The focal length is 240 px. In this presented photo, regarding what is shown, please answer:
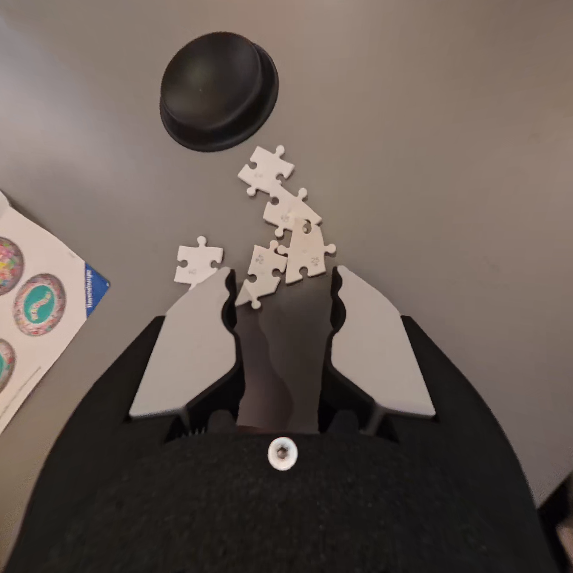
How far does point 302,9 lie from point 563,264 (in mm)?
238

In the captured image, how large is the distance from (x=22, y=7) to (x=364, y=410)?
0.427m

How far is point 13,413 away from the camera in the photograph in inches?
6.48

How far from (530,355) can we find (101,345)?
0.835ft

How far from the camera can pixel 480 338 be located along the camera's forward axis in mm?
129

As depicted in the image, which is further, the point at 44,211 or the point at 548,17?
the point at 44,211

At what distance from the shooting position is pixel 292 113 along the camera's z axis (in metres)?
0.165

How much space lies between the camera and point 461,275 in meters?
0.134

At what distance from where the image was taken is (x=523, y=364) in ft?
0.407

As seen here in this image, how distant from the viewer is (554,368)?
0.400 ft

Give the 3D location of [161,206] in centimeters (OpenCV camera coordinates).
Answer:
(-8.9, -5.7, 17.1)

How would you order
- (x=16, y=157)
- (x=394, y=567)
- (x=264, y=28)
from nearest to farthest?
1. (x=394, y=567)
2. (x=264, y=28)
3. (x=16, y=157)

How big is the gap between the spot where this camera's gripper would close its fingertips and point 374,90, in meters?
0.134

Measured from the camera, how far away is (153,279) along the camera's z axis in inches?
6.47

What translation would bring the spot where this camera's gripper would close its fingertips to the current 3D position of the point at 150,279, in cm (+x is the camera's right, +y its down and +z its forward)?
(-9.2, 0.5, 2.2)

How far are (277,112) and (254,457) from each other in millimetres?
195

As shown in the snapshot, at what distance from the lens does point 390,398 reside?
0.063 metres

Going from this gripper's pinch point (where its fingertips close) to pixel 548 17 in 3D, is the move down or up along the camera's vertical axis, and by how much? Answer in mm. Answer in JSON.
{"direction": "up", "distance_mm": 153}

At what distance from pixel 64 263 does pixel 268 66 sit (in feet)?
0.663

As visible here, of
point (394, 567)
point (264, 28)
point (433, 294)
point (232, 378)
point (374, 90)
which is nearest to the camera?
point (394, 567)

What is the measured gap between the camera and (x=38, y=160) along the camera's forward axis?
0.195m

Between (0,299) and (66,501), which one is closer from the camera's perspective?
(66,501)

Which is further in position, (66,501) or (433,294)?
(433,294)

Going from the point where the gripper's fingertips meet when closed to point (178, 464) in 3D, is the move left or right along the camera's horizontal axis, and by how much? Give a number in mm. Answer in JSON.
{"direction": "left", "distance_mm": 20}

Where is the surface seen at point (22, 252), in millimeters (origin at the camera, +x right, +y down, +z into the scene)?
(-200, -26, 182)

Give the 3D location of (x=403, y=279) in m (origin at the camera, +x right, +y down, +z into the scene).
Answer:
(0.068, -0.004, 0.139)

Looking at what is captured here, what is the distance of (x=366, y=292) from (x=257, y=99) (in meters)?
0.149
